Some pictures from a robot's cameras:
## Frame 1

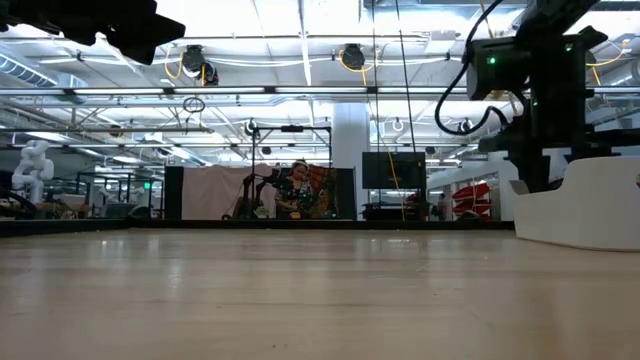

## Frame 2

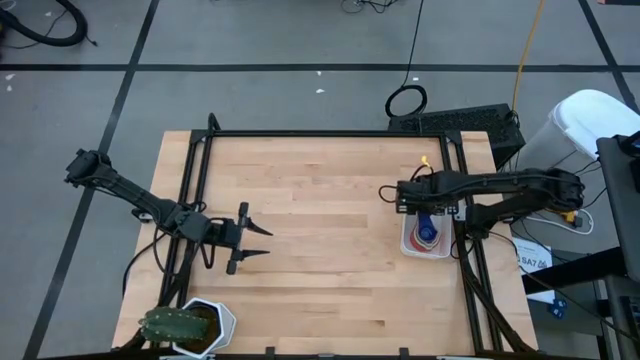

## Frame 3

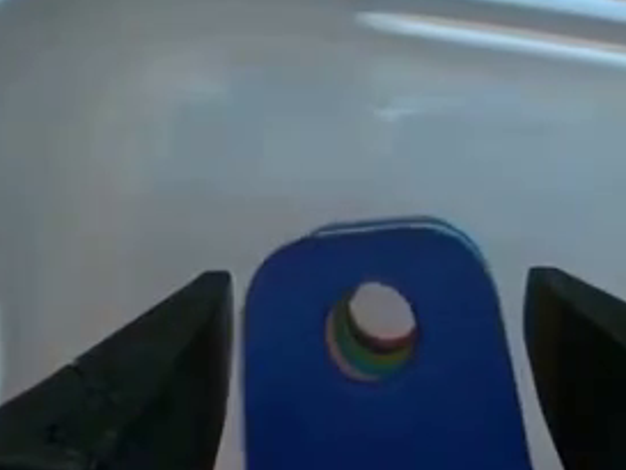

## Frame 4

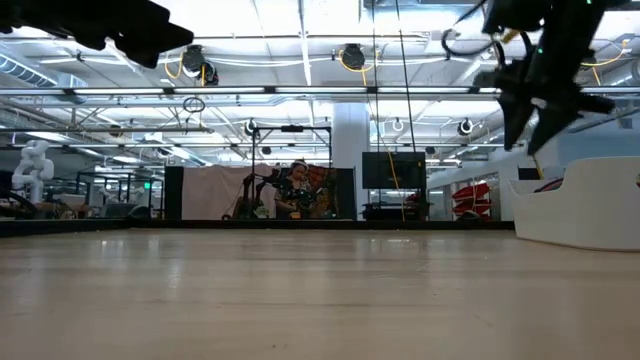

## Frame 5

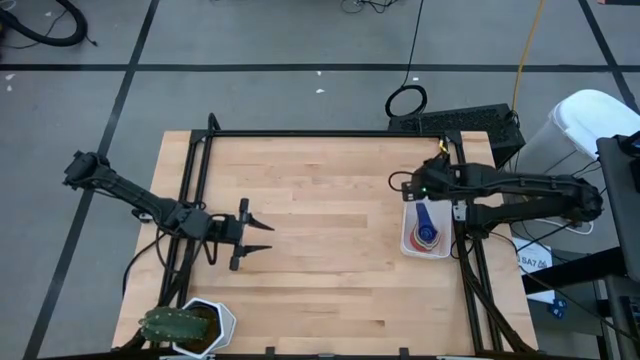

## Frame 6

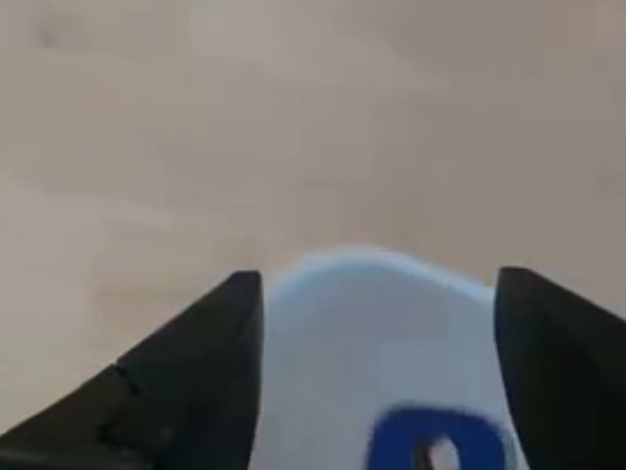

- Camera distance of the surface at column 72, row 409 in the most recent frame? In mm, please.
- I'd estimate 65 mm.
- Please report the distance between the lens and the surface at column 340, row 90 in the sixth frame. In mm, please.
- 222 mm, roughly.
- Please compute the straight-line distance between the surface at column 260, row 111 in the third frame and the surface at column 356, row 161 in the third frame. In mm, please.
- Roughly 21 mm in a straight line.
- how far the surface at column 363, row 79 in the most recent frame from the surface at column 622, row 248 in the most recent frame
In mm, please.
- It's about 89 mm.
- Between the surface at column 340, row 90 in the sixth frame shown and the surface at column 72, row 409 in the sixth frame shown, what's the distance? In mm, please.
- It comes to 171 mm.
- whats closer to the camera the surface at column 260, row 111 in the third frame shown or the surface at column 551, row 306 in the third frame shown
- the surface at column 551, row 306 in the third frame shown
